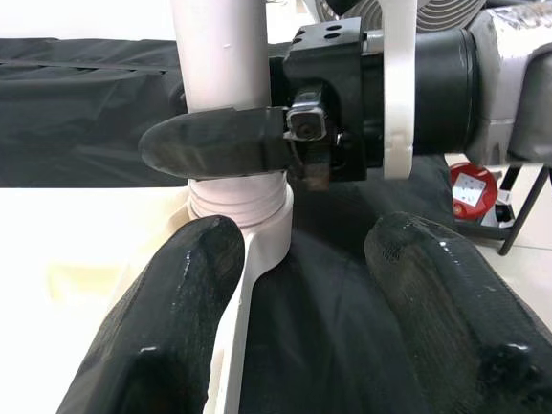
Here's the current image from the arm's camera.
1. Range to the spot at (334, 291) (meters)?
0.202 m
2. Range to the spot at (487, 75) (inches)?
4.9 in
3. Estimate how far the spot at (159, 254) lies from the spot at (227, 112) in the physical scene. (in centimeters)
7.7 cm
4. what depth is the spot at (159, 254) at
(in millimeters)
77 mm
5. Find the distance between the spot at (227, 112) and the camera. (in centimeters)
14.0 cm
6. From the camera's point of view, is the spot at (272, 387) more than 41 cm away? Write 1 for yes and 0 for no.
0
